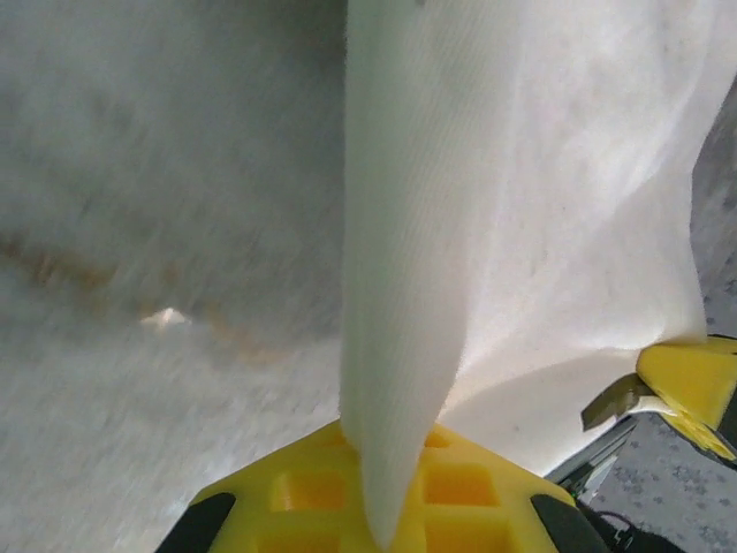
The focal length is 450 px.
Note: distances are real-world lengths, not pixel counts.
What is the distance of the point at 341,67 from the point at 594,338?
6.55 inches

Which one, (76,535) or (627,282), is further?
(627,282)

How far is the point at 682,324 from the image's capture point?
0.711 feet

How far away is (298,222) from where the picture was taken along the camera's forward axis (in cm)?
11.0

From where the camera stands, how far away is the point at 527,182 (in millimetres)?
153

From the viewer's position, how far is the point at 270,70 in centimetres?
8.9

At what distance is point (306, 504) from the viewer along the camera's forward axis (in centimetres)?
7.3

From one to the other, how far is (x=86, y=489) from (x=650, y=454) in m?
0.830

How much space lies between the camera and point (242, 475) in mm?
69

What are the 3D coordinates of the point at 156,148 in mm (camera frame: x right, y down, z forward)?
(-40, -23, 81)

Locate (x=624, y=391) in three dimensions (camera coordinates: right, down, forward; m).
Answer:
(0.123, 0.056, 0.220)

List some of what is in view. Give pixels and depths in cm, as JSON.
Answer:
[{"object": "cloth", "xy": [518, 230], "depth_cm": 16.0}]

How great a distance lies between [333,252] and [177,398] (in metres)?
0.053

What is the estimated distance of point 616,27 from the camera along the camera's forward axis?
0.505ft

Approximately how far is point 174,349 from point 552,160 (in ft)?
0.440

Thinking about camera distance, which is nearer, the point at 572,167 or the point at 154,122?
the point at 154,122

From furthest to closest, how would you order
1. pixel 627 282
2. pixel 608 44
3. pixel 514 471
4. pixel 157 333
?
pixel 627 282 → pixel 608 44 → pixel 157 333 → pixel 514 471

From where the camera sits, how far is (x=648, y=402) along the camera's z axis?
225mm
